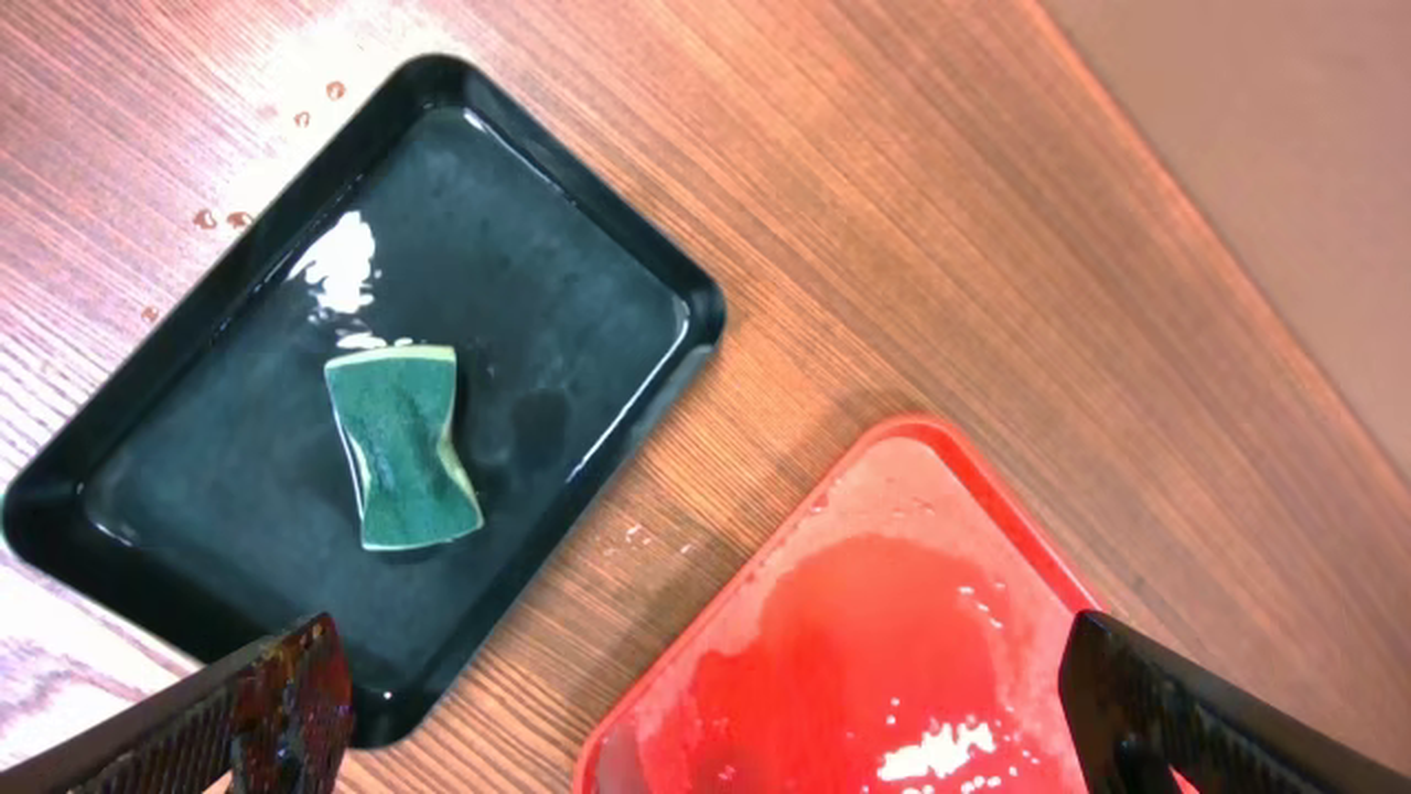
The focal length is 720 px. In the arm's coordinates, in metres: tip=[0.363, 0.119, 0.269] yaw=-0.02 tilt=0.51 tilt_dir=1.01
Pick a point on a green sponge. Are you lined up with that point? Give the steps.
Green sponge: at (389, 382)
Where the gripper would land: (551, 453)
Error right in the picture ≈ -0.073 m
Error up in the picture ≈ 0.036 m
Picture right, in the arm's axes = (cos(yaw), sin(yaw)) = (cos(-0.02), sin(-0.02)) = (1.000, -0.020)
Picture up, in the arm's axes = (-sin(yaw), cos(yaw)) = (0.020, 1.000)
Move = error right × picture right + error up × picture up = -0.073 × (1.000, -0.020) + 0.036 × (0.020, 1.000) = (-0.072, 0.037) m
Goal = tip + move = (0.363, 0.119) + (-0.072, 0.037) = (0.291, 0.156) m
Distance to move = √((-0.072)² + 0.037²) = 0.081 m
Lined up (within 0.02 m)? 0.081 ≥ 0.02, so no
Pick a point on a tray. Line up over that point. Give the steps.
Tray: at (448, 239)
Where the gripper would land: (551, 453)
Error right in the picture ≈ -0.050 m
Error up in the picture ≈ 0.106 m
Picture right, in the arm's axes = (cos(yaw), sin(yaw)) = (cos(-0.02), sin(-0.02)) = (1.000, -0.020)
Picture up, in the arm's axes = (-sin(yaw), cos(yaw)) = (0.020, 1.000)
Move = error right × picture right + error up × picture up = -0.050 × (1.000, -0.020) + 0.106 × (0.020, 1.000) = (-0.048, 0.107) m
Goal = tip + move = (0.363, 0.119) + (-0.048, 0.107) = (0.315, 0.226) m
Distance to move = √((-0.048)² + 0.107²) = 0.117 m
Lined up before moving (within 0.02 m)? 0.117 ≥ 0.02, so no
